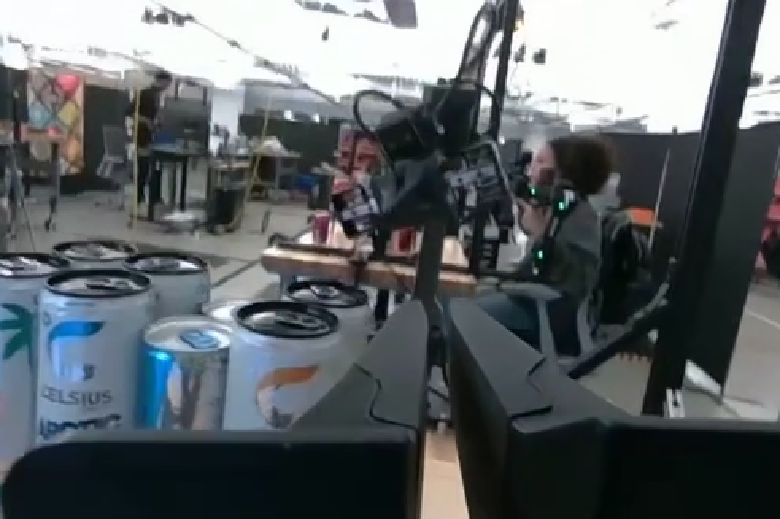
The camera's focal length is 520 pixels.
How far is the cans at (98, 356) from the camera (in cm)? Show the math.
Real size ~ 4.9 cm
Opposite edges: (38, 354), (138, 358)
Size in the image = sqrt((138 - 38)**2 + (358 - 354)**2) = 100 px
Depth = focal length * real size / size in the image = 520 * 4.9 / 100 = 25.5 cm
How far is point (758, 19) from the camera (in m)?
0.649
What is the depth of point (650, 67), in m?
4.761
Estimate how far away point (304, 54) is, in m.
5.270
